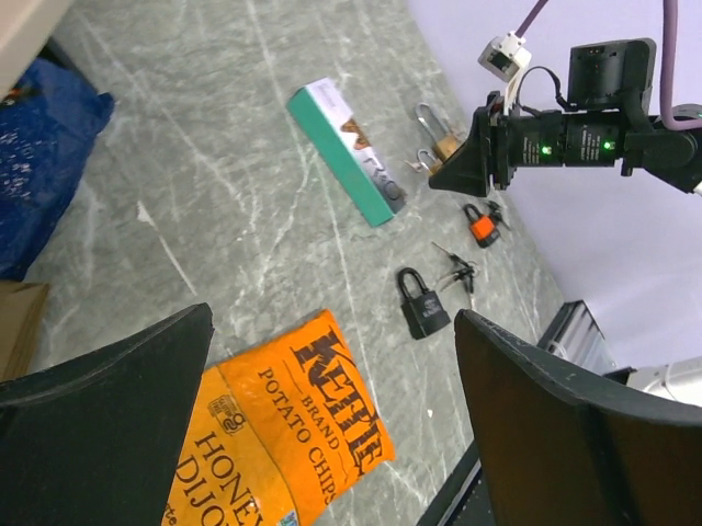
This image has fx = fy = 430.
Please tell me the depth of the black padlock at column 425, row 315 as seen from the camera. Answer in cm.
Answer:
52.6 cm
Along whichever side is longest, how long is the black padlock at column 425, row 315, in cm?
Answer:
8.8 cm
